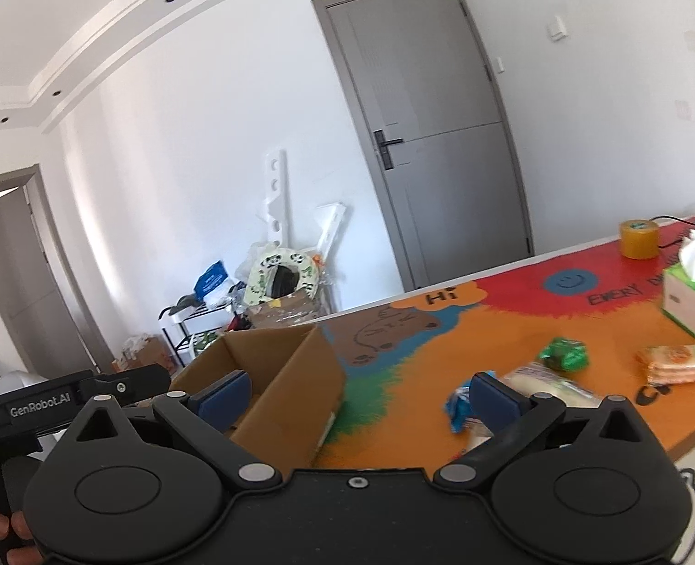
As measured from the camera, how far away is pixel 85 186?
6.580ft

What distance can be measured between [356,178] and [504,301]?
1.559m

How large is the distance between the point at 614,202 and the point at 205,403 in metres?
1.361

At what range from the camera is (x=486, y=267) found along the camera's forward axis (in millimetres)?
2026

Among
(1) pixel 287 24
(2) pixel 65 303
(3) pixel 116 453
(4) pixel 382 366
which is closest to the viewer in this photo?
(3) pixel 116 453

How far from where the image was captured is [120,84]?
1.727m

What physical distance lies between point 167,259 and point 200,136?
0.870m

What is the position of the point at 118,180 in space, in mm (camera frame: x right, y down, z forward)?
(-1642, -739, 1979)

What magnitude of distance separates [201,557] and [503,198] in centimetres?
213.8

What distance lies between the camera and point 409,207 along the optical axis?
1.935 metres

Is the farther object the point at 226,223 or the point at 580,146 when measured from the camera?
the point at 226,223

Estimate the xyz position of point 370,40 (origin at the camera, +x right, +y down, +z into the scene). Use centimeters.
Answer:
(11.8, -138.7, 161.2)

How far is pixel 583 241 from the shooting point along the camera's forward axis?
1266 mm

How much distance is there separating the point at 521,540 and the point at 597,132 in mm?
1359

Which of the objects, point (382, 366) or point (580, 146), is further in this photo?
point (580, 146)

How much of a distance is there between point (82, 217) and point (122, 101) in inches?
37.89

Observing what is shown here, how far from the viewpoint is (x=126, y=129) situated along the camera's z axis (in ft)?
6.064

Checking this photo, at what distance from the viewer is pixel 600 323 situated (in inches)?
13.35

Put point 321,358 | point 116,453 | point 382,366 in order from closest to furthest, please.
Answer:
point 116,453 < point 321,358 < point 382,366

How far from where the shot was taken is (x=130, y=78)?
5.626 ft

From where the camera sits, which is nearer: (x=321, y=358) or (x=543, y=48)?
(x=321, y=358)

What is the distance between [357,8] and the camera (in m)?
1.537

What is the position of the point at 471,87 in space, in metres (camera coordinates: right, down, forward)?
(0.704, -1.128, 1.660)
